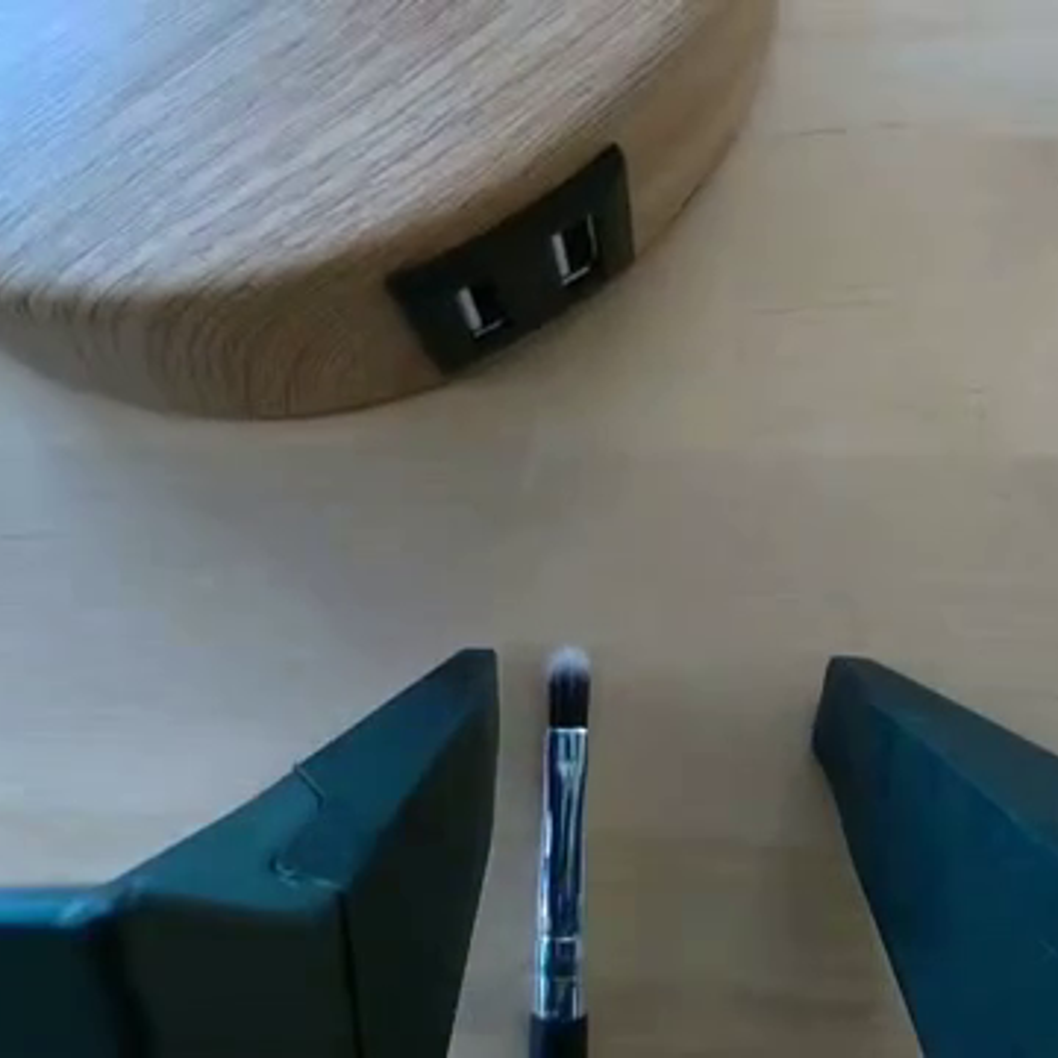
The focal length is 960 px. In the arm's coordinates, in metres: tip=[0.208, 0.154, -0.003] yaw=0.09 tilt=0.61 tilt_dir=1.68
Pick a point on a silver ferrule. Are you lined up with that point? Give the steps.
Silver ferrule: pixel (565, 750)
Going straight down, the gripper lands at: (681, 703)
Gap right in the picture ≈ -0.013 m
Gap up in the picture ≈ -0.005 m
Picture right, in the arm's axes = (cos(yaw), sin(yaw)) = (cos(0.09), sin(0.09)) = (0.996, 0.090)
Picture up, in the arm's axes = (-sin(yaw), cos(yaw)) = (-0.090, 0.996)
Move = gap right × picture right + gap up × picture up = -0.013 × (0.996, 0.090) + (-0.005) × (-0.090, 0.996) = (-0.012, -0.006) m
Goal = tip + move = (0.208, 0.154) + (-0.012, -0.006) = (0.196, 0.148) m
Distance to move = √((-0.012)² + (-0.006)²) = 0.013 m
Lined up (within 0.02 m)? 0.013 < 0.02, so yes
